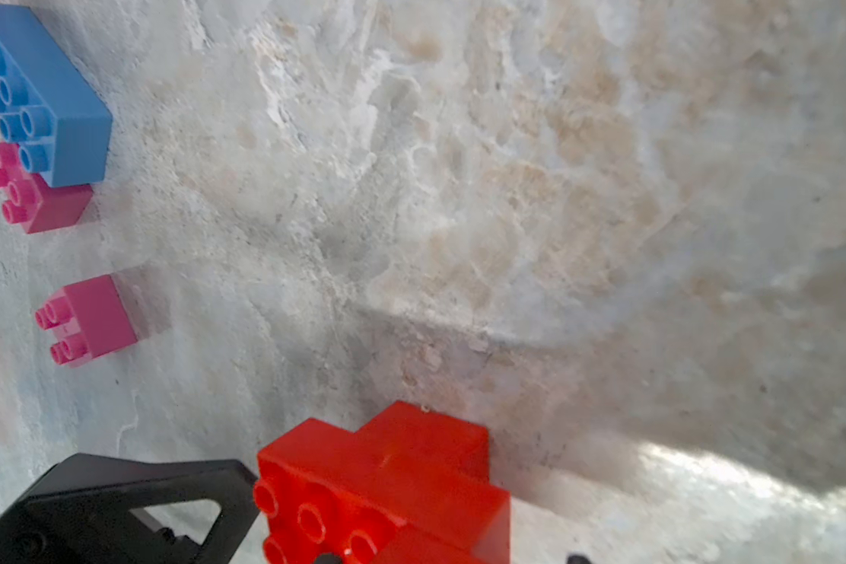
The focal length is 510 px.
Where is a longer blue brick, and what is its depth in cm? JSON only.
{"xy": [34, 85], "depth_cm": 18.2}
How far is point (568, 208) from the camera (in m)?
0.109
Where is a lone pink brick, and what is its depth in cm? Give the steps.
Pixel: (89, 316)
Edges: (53, 335), (123, 305)
Size in pixels = √((123 - 53)² + (335 - 305)²) = 76 px
True size ≈ 3.2 cm
Depth = focal length · true size / size in pixels = 510 · 3.2 / 76 = 21.5 cm
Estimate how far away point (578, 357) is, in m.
0.118
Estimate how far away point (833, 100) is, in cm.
8.1
